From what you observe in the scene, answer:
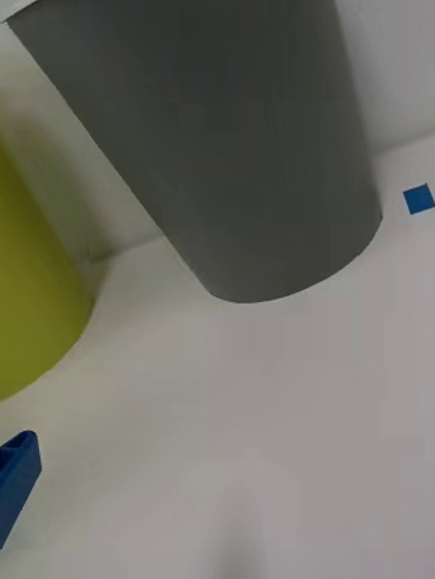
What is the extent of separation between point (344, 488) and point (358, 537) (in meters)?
0.024

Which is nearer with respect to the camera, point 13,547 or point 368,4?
point 13,547

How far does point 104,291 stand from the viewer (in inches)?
20.63

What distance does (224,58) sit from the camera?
28.8 cm

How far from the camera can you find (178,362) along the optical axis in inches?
15.02

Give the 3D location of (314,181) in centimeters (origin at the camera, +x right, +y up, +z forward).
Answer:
(6.1, 6.8, 34.2)

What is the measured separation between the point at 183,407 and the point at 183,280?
0.504ft

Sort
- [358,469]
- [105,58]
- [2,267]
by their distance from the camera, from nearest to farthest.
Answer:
[358,469] < [105,58] < [2,267]

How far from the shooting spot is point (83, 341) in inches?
18.33

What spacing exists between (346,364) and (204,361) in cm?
10.2

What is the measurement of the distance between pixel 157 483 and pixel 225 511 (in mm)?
50

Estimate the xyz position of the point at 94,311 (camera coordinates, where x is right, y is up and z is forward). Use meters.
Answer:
(-0.110, -0.019, 0.501)

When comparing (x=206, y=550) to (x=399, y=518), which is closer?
(x=399, y=518)

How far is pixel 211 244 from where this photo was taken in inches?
14.65

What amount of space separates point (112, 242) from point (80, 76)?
281mm

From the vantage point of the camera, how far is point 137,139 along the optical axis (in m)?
0.327

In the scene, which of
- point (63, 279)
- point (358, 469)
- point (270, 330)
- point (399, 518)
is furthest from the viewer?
point (63, 279)

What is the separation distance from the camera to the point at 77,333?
474 millimetres

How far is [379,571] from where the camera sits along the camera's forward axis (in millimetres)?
212

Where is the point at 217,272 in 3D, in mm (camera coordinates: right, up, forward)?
(0, 13, 394)

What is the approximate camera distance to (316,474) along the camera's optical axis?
0.260m

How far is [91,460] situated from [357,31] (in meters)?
0.379
